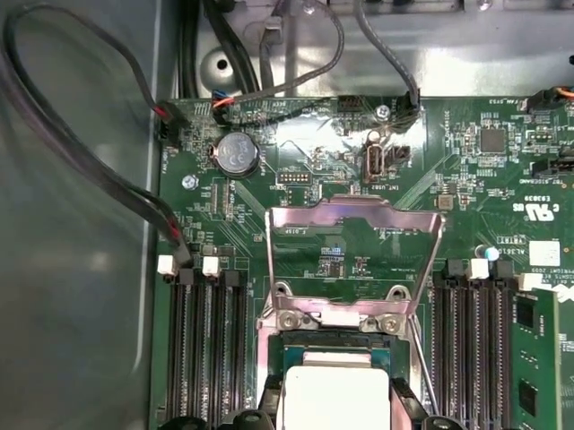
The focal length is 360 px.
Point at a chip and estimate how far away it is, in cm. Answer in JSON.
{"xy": [493, 139], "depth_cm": 16.9}
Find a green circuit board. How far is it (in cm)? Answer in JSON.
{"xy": [473, 147], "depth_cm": 16.9}
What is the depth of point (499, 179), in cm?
16.7
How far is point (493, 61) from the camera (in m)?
0.185
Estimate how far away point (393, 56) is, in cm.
11.8
